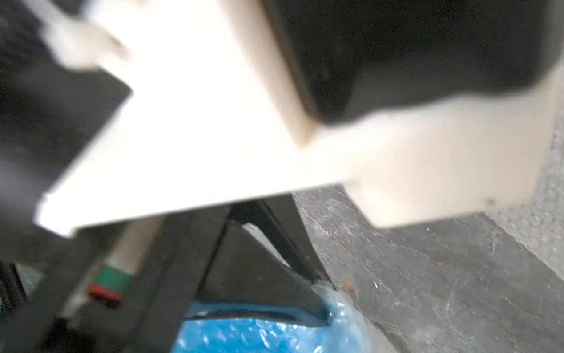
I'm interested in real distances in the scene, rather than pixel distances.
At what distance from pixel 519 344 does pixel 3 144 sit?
32.9cm

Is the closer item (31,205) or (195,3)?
(195,3)

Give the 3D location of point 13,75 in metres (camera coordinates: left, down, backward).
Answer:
(0.051, -0.017, -0.064)

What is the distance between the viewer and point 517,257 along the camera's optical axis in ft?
0.809

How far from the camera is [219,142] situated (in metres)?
0.051

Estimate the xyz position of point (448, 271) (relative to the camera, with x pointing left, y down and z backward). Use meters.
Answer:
(-0.154, 0.082, -0.256)

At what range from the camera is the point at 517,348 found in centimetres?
22.1

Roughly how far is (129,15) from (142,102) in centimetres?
1.2

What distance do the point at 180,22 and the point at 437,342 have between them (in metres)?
0.288

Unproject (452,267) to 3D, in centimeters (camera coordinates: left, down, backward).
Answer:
(-15.9, 7.9, -25.6)

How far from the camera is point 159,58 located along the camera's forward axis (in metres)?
0.049

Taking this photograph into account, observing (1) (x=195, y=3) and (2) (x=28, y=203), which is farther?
(2) (x=28, y=203)

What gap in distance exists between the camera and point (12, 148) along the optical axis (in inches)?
2.50

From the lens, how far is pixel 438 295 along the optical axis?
0.250 m

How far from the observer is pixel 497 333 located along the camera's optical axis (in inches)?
8.99

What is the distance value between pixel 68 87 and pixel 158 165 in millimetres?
27

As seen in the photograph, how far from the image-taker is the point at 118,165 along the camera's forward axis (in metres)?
0.056

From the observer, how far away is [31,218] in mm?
65

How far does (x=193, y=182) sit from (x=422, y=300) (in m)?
0.265

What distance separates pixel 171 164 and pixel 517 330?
30.5 centimetres
